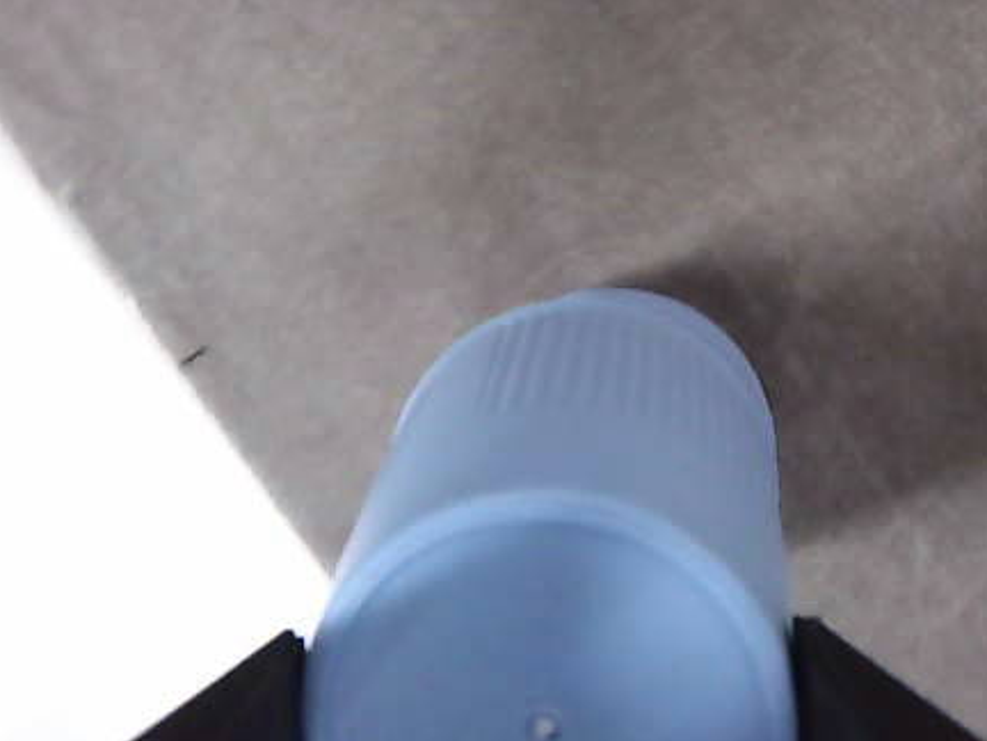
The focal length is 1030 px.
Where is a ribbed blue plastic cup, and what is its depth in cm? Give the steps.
Position in the image: (554, 700)
Edge pixels: (323, 624), (787, 624)
Apparent size = 787 - 323 = 464 px
Real size ≈ 5.5 cm
Depth = focal length * real size / apparent size = 1030 * 5.5 / 464 = 12.2 cm
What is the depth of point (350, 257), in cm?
28.4
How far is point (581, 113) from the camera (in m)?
0.27
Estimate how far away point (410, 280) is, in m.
0.28
